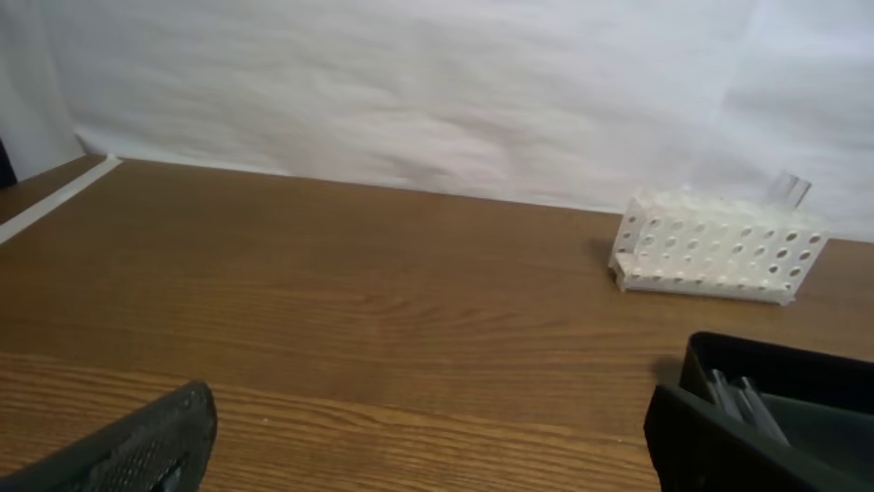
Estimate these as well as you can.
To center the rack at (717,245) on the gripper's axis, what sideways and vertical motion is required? Right 10.4in, down 4.6in
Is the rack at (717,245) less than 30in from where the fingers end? Yes
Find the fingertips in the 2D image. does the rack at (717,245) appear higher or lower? Higher
